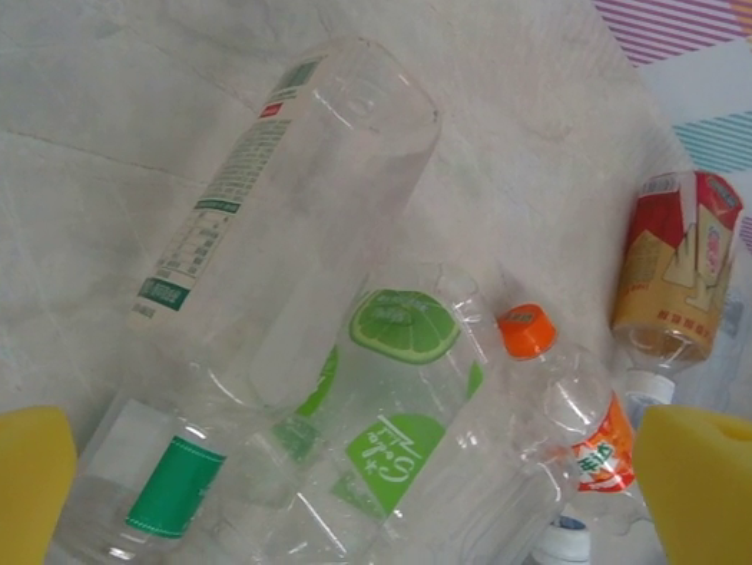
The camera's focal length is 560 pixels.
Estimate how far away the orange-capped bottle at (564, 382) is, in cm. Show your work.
True size ≈ 14.7 cm
Edge pixels: (525, 305), (635, 518)
Apparent size = sqrt((635 - 525)^2 + (518 - 305)^2) = 240 px
Distance = focal length * true size / apparent size = 560 * 14.7 / 240 = 34.3 cm
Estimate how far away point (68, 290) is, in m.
0.194
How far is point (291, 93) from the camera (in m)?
0.202
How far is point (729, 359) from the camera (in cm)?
45.3
